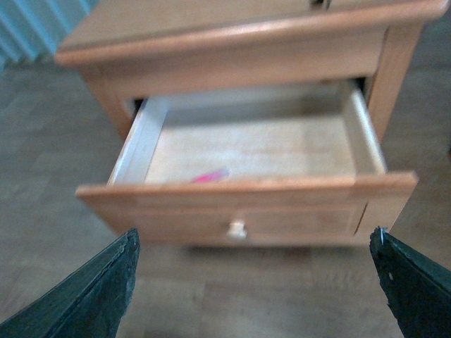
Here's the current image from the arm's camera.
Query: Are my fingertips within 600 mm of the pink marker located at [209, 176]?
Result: yes
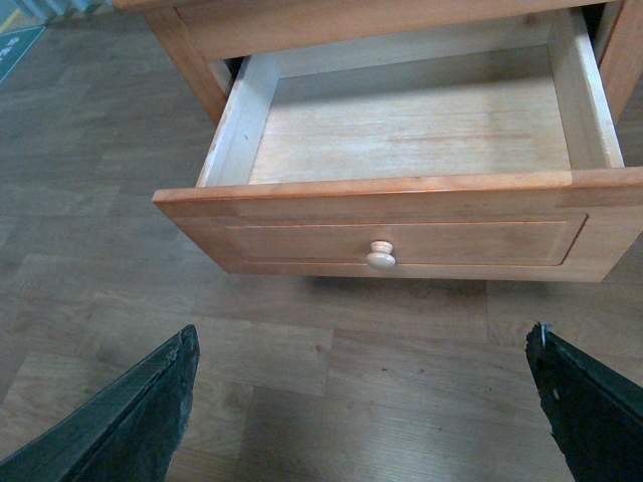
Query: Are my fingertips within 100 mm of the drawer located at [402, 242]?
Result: no
